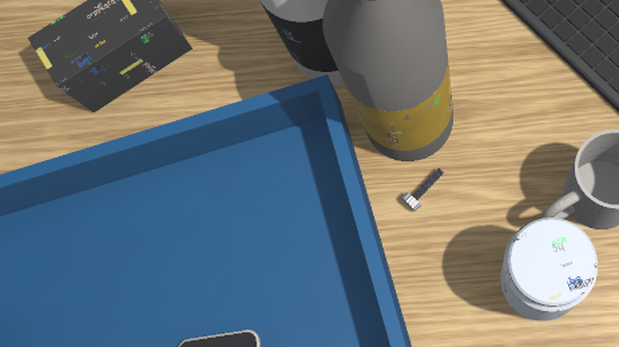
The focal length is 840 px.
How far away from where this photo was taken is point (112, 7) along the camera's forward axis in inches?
32.38

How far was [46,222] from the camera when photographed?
86.4 cm

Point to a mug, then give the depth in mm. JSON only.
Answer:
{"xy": [608, 179], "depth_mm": 765}

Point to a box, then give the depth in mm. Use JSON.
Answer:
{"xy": [110, 43], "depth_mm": 813}

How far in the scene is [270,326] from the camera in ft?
2.611

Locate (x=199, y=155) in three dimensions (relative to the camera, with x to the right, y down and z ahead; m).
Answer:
(-0.106, -0.018, 0.851)

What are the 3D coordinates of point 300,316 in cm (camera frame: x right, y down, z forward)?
(-0.7, 13.3, 79.2)

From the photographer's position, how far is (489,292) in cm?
76.6

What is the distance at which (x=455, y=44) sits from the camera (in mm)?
832

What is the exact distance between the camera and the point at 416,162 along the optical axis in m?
0.810

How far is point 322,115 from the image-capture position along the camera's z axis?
2.726ft

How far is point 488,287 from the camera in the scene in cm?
76.8
